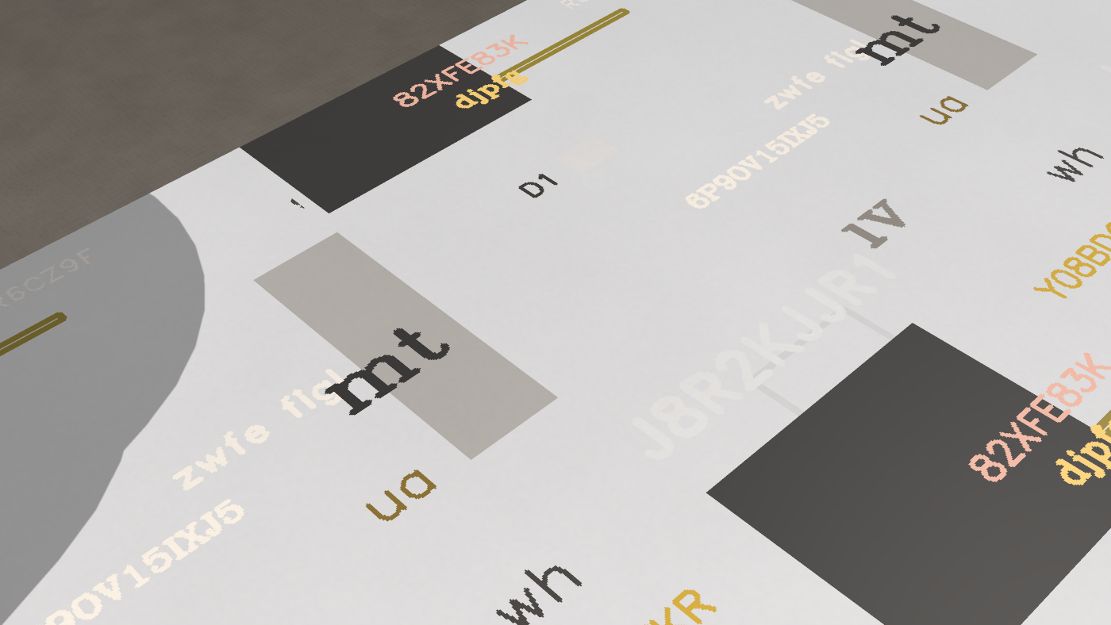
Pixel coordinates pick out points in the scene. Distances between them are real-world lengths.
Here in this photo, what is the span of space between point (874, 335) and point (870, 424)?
0.01 m

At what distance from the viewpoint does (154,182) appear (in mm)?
1594

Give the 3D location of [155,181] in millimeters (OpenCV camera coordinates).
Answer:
(-469, -154, 1596)

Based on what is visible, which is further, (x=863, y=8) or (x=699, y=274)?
(x=863, y=8)

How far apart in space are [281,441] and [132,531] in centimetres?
1.9

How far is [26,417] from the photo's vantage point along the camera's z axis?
0.16m

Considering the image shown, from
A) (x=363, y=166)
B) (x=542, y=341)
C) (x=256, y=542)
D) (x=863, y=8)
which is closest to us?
(x=256, y=542)

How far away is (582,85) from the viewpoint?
0.20 m

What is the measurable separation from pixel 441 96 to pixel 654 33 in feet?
0.12

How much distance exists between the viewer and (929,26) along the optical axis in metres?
0.21

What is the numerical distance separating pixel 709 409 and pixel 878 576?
2.8cm

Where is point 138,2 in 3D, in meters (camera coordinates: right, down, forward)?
(-0.580, -0.431, 1.894)

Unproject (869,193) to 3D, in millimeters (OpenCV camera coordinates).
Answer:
(43, -16, 185)

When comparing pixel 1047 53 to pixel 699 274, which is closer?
pixel 699 274

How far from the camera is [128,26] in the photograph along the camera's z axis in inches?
72.78

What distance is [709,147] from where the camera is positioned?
0.19 m

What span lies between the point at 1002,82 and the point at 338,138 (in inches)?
3.89

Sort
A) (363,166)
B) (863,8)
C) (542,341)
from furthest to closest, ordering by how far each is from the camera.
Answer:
1. (863,8)
2. (363,166)
3. (542,341)

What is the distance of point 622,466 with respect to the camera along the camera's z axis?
0.495 ft

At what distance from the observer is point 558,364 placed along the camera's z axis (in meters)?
0.16

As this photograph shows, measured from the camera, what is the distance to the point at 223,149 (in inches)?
64.47

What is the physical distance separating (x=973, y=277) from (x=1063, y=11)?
69 mm
